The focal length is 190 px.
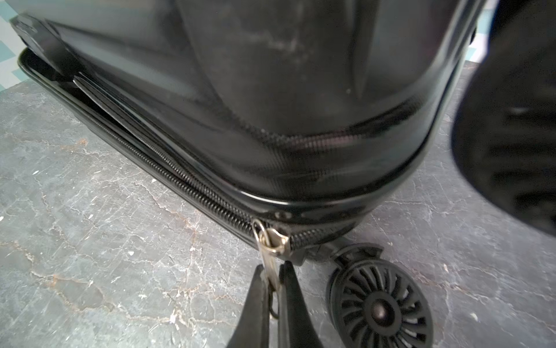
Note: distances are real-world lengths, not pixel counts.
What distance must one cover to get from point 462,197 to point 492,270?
61 mm

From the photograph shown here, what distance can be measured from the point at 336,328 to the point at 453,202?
0.158 metres

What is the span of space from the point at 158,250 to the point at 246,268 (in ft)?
0.284

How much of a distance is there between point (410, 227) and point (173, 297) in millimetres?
212

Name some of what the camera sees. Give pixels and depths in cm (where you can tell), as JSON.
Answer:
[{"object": "zipper track", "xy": [180, 177]}, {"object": "caster wheel", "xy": [379, 304], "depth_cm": 13.2}]

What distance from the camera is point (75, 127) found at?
30.4 centimetres

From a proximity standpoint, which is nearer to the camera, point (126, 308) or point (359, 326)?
point (359, 326)

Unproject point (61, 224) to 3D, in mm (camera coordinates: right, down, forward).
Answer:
(-227, 55, 207)

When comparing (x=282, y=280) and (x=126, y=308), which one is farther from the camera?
(x=126, y=308)

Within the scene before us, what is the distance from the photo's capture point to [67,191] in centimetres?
23.2

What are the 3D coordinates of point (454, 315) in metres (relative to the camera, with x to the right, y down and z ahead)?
(0.129, 0.097, 0.139)

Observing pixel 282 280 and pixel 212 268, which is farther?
pixel 212 268

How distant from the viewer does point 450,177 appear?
20.3cm

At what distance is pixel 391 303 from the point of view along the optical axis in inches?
5.13

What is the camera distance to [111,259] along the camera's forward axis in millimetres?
182

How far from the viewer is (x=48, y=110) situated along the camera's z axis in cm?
33.8

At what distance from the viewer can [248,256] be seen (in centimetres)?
17.3

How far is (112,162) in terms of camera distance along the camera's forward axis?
25.4 cm
